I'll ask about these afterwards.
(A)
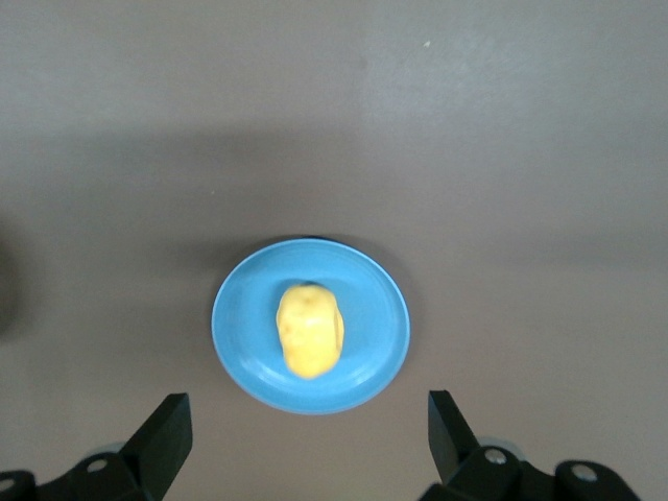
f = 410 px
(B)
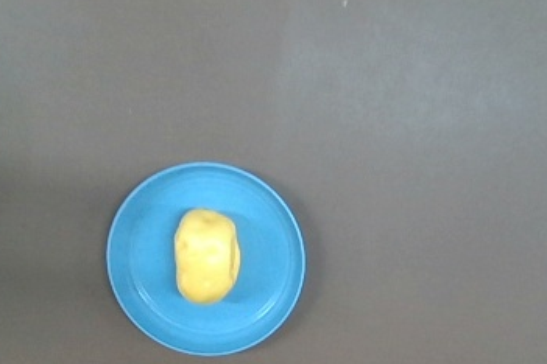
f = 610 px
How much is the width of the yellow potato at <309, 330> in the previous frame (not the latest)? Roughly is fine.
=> Just about 64 mm.
